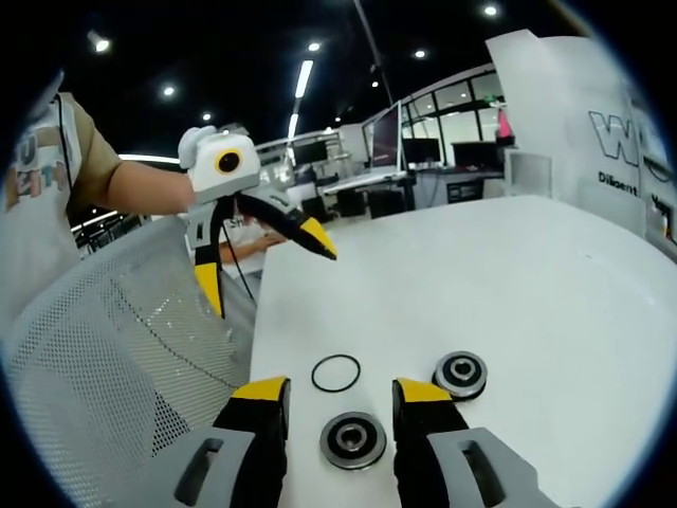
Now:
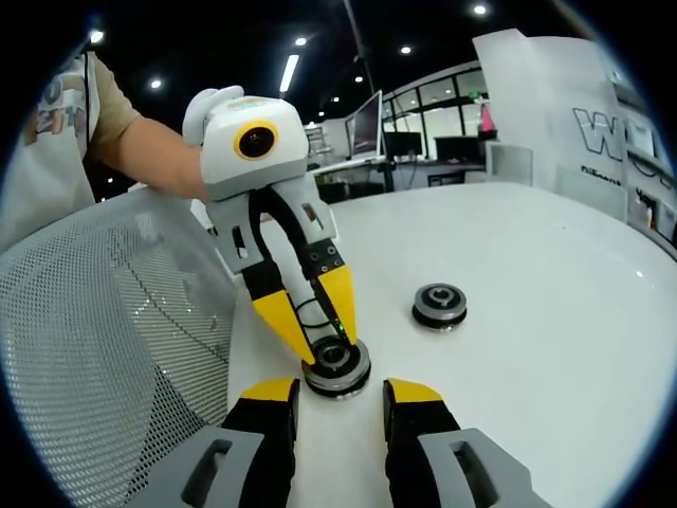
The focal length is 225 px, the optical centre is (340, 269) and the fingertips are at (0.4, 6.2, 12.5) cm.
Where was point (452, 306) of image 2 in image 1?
[473, 382]
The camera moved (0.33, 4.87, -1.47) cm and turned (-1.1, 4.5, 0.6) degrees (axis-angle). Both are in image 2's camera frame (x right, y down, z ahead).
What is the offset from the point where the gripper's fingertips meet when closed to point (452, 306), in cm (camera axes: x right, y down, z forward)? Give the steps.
In image 1: (473, 382)
Lens distortion: too large to triangulate
Depth ≈ 14.6 cm
Right of the camera ≈ 8.0 cm
Down from the camera ≈ 2.7 cm
Offset = (right, down, depth) - fingertips = (8.0, 2.7, 14.6) - (0.4, 6.2, 12.5) = (7.6, -3.5, 2.1) cm
Is that point where the fingertips would close? no
